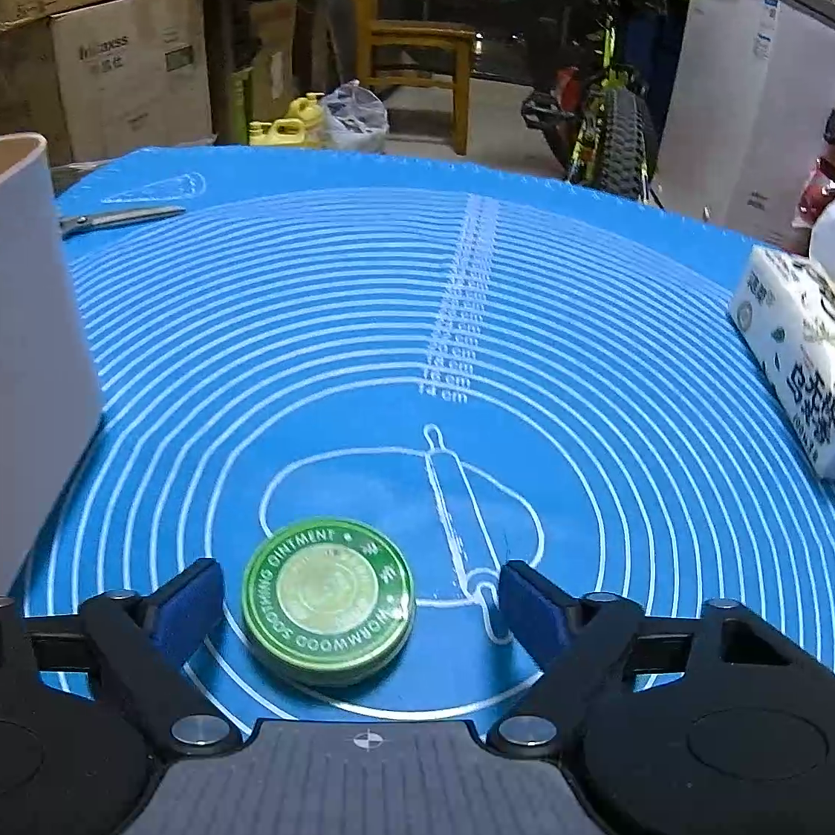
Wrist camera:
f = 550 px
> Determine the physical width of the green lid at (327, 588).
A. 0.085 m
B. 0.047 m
B
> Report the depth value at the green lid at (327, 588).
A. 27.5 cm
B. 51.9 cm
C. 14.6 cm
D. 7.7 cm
C
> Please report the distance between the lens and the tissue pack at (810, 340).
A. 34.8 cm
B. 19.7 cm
B
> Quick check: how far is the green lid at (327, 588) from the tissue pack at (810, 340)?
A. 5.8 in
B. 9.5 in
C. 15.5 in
B
